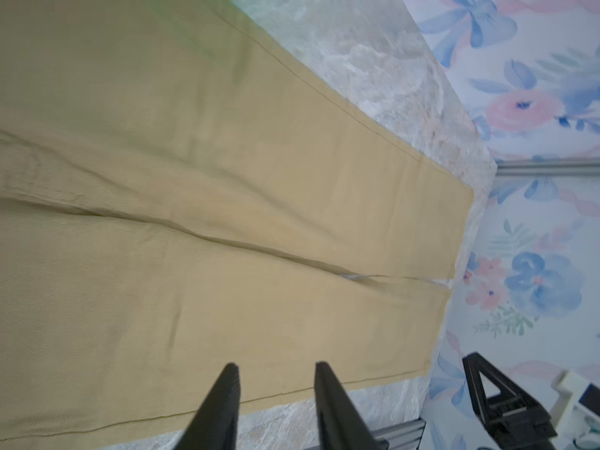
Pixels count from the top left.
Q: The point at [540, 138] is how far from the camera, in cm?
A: 61.2 centimetres
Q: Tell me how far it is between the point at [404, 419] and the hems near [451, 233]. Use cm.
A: 42.3 centimetres
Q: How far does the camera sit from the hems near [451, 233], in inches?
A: 23.6 inches
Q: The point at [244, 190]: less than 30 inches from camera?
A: yep
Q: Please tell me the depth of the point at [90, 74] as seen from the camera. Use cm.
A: 18.9 centimetres
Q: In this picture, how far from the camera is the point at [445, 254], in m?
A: 0.596 metres
